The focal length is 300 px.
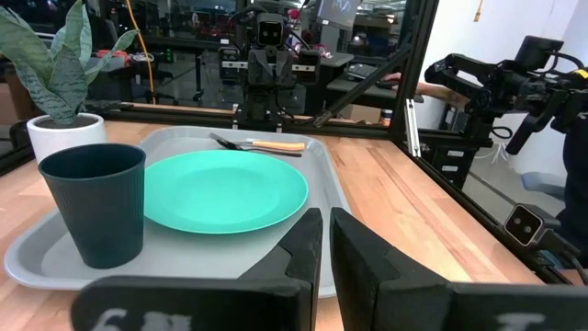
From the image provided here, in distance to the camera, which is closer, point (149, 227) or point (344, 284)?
point (344, 284)

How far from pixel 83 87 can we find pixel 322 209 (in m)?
0.389

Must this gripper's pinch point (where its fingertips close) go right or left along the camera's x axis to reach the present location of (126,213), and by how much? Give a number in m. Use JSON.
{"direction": "left", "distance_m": 0.171}

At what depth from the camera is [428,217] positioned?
460mm

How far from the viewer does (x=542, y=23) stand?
2556 millimetres

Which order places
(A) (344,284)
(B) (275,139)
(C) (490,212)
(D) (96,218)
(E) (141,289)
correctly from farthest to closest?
(B) (275,139), (C) (490,212), (D) (96,218), (A) (344,284), (E) (141,289)

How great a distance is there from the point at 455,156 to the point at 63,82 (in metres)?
0.887

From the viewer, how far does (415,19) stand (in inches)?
27.16

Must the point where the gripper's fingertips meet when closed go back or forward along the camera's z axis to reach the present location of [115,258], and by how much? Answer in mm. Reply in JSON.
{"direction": "forward", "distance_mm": 183}

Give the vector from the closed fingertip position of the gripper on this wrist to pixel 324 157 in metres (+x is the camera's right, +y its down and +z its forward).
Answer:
(0.043, -0.040, 0.455)

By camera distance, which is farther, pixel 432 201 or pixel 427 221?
pixel 432 201

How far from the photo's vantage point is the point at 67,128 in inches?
17.74

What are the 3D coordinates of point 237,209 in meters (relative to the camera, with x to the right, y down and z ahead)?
(-0.082, 0.056, 0.415)

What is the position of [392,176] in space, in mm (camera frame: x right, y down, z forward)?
(190, 16, 588)

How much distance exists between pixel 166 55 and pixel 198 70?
350 millimetres

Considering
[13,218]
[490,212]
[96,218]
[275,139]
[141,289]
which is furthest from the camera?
[275,139]

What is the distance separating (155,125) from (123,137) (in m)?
0.102

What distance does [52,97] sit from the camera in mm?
411

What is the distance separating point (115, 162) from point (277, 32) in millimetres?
371

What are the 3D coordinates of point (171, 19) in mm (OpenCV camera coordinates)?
(-1286, -1530, 3030)

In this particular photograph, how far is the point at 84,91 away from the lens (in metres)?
0.432

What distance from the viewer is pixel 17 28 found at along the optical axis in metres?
0.366

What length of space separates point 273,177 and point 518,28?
315.6 cm

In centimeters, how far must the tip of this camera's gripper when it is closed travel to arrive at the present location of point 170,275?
24.7

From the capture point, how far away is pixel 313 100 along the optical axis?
1.107m

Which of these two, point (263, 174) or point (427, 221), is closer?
point (427, 221)

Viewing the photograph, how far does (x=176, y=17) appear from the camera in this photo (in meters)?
3.036
